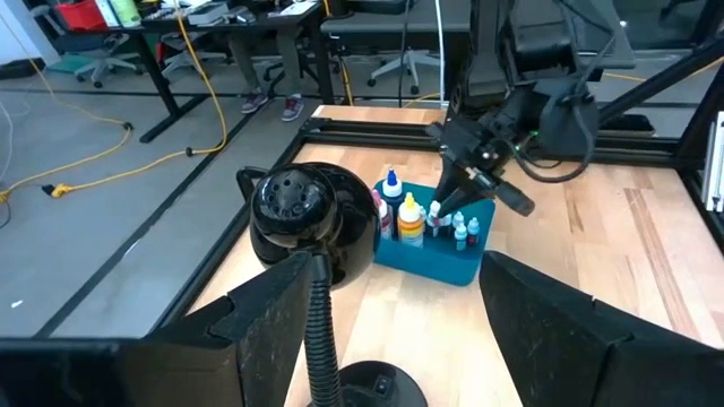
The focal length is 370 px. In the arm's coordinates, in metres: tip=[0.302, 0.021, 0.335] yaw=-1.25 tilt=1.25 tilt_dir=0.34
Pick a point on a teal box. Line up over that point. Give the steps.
Teal box: at (436, 261)
Spot straight below the gripper: below the picture
Gap right in the picture ≈ 0.061 m
Gap up in the picture ≈ 0.267 m
Picture right, in the arm's axes = (cos(yaw), sin(yaw)) = (cos(-1.25), sin(-1.25)) = (0.315, -0.949)
Picture up, in the arm's axes = (-sin(yaw), cos(yaw)) = (0.949, 0.315)
Move = gap right × picture right + gap up × picture up = 0.061 × (0.315, -0.949) + 0.267 × (0.949, 0.315) = (0.273, 0.026) m
Target = tip + move = (0.302, 0.021) + (0.273, 0.026) = (0.575, 0.047) m
Distance to move = √(0.273² + 0.026²) = 0.274 m
Lined up already (within 0.02 m)? 0.274 ≥ 0.02, so no
